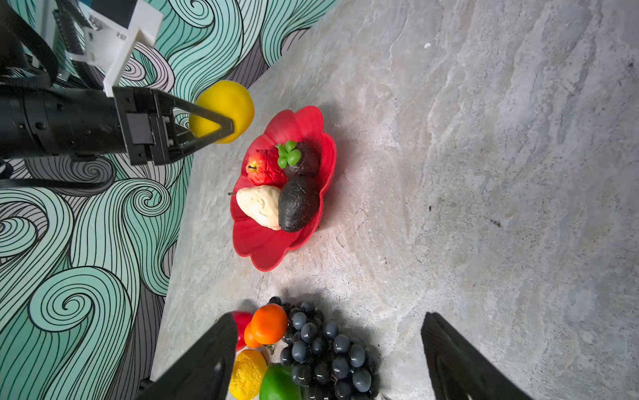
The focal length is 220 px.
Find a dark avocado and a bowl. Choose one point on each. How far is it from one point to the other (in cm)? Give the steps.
Dark avocado: pixel (298, 206), depth ~ 31.2 cm
Bowl: pixel (260, 243), depth ~ 38.0 cm
Difference in the image plane ~ 9.6 cm
Depth difference = 38.0 - 31.2 = 6.8 cm
Total distance = sqrt(difference in the image plane**2 + depth difference**2) = sqrt(9.6**2 + 6.8**2) = 11.8 cm
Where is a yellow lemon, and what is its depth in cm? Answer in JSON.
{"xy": [225, 97], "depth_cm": 26.3}
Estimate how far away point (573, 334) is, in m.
0.161
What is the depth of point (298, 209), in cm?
31.3
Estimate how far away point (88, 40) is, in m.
0.200
